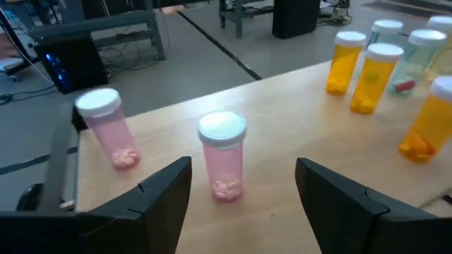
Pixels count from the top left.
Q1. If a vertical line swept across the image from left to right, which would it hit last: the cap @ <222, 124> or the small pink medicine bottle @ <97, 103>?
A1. the cap

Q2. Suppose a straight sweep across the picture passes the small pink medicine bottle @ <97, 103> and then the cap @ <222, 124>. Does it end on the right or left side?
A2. right

